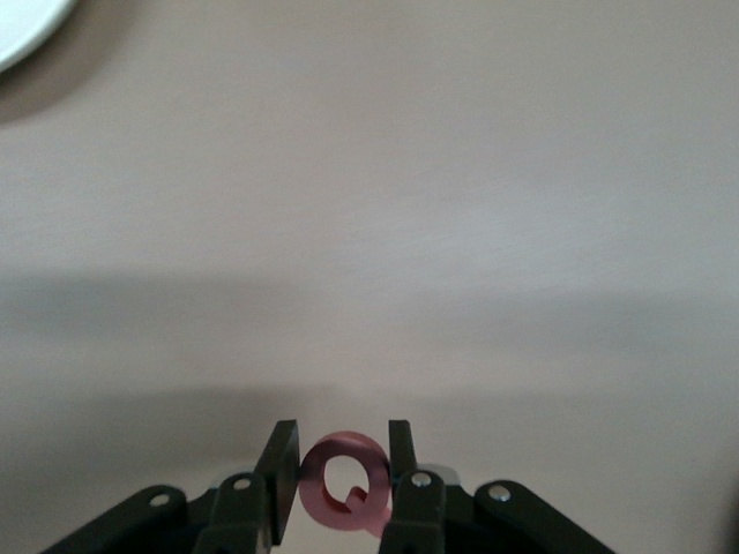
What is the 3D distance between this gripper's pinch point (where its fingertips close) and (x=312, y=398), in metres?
0.077

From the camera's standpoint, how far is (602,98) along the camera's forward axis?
258 millimetres

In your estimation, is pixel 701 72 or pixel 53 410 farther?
pixel 701 72

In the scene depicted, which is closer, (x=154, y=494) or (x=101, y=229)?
(x=154, y=494)

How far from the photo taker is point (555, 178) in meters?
0.254

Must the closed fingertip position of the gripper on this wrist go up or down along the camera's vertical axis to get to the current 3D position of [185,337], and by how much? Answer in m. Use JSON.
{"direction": "up", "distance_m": 0.029}

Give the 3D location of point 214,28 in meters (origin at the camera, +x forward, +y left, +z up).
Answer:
(0.228, 0.081, 0.129)

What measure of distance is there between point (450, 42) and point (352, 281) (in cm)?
14.3

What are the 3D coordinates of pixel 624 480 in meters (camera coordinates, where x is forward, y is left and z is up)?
(0.263, -0.150, -0.120)

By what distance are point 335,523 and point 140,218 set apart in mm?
172

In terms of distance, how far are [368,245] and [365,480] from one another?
0.128 m

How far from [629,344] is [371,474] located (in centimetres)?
19.4

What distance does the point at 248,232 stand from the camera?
0.762 feet

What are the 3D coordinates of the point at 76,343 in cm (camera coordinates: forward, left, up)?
(22.2, 14.8, -3.2)

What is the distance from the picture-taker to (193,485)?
0.757ft

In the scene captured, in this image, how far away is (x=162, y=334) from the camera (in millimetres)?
228

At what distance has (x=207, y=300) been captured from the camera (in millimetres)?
230

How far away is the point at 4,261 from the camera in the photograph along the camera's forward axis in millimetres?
217

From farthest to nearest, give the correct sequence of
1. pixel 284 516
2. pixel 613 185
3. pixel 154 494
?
1. pixel 613 185
2. pixel 284 516
3. pixel 154 494

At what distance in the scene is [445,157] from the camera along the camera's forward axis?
0.245m

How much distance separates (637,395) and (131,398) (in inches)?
11.16

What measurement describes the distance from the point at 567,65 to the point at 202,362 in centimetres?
26.1

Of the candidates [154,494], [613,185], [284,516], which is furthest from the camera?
[613,185]

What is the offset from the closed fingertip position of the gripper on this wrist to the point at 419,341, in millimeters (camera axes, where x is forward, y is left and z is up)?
(81, -37, 26)

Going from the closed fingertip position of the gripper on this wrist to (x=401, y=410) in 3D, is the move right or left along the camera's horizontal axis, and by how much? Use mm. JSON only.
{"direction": "right", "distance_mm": 27}

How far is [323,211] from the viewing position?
0.237 m
